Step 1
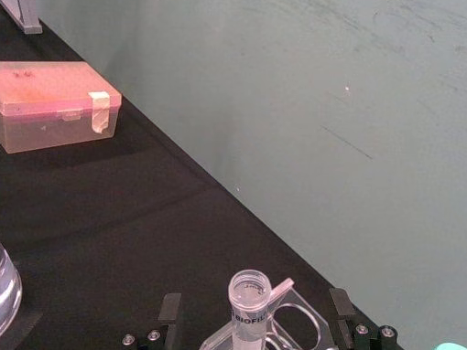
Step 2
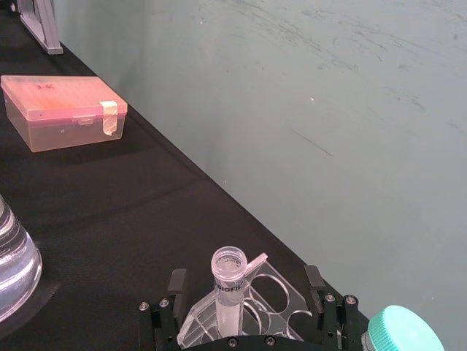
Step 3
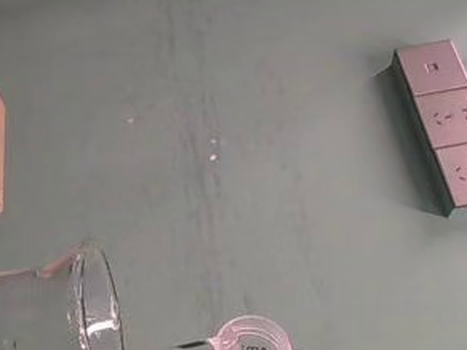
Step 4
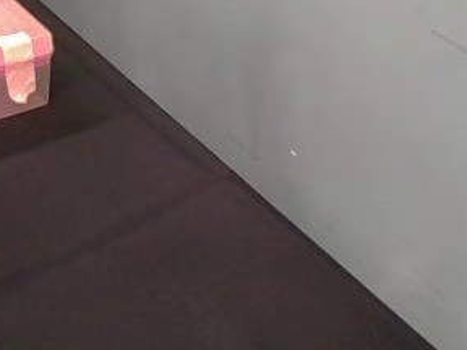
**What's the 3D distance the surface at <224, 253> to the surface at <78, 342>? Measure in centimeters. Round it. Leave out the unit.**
10

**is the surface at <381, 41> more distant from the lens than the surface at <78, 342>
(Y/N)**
Y.

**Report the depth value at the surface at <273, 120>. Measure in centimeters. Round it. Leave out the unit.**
91

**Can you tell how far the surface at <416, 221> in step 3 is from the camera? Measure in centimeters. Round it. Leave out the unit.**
83

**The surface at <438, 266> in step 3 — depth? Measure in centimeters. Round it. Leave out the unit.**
80

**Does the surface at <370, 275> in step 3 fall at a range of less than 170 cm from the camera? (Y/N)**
Y.

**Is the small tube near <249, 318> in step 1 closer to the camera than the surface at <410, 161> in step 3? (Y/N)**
Y.

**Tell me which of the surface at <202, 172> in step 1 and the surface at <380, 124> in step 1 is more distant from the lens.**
surface at <380, 124> in step 1

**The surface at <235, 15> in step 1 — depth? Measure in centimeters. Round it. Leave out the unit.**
77

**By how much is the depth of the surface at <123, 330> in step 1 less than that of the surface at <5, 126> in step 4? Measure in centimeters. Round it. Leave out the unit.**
16

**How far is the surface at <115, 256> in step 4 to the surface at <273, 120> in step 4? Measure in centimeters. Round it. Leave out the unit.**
59

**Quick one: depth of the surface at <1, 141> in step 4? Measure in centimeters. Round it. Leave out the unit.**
40

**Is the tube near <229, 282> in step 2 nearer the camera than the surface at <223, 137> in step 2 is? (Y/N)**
Y.

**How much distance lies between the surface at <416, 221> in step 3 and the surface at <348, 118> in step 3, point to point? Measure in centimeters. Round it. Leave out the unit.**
18

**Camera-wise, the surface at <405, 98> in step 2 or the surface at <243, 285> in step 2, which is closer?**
surface at <243, 285> in step 2

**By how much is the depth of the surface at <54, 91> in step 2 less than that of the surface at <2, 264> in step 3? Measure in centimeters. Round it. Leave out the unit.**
47

